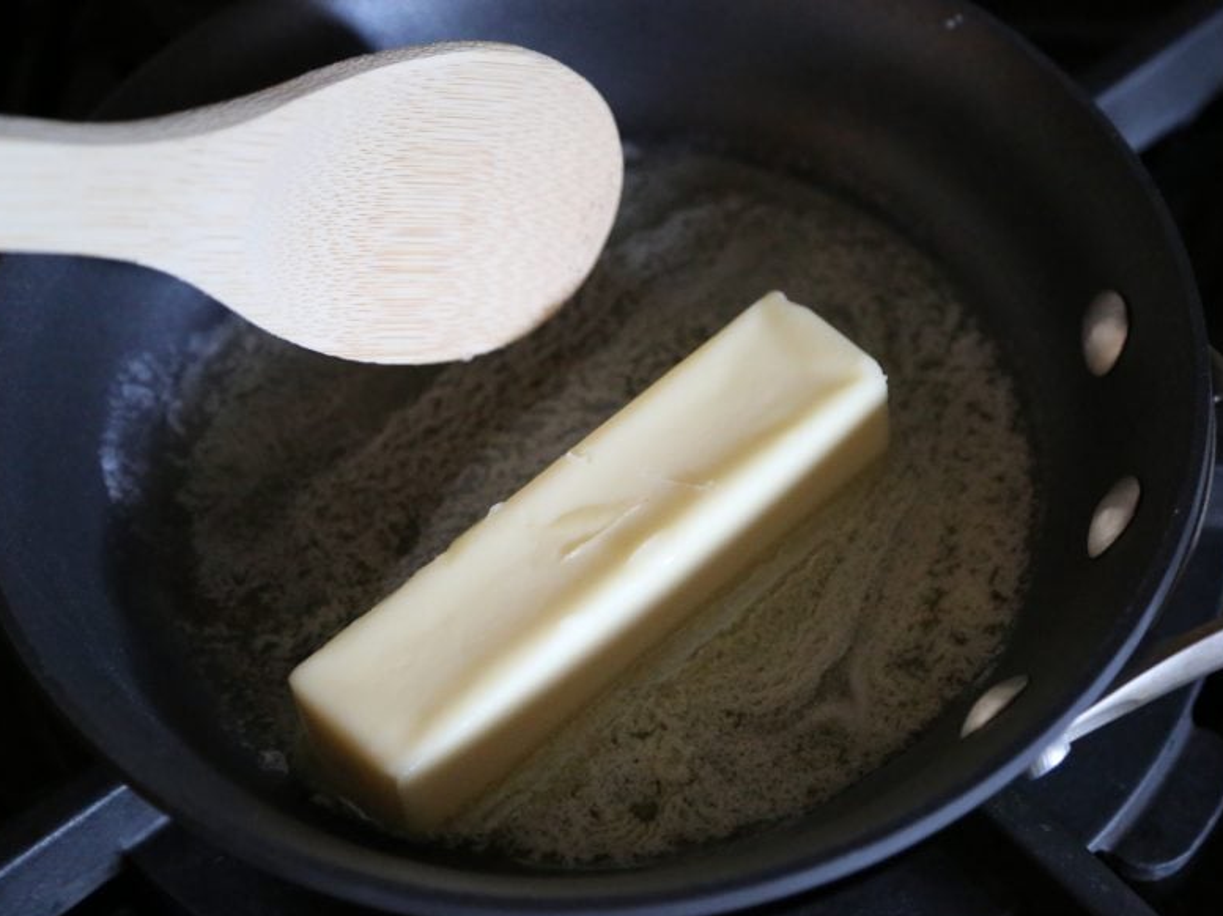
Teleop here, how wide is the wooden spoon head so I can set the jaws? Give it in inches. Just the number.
2.1
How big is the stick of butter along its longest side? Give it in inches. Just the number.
4.2
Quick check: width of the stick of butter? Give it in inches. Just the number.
1.2
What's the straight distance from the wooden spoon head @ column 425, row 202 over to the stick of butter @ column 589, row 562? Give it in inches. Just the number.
2.8
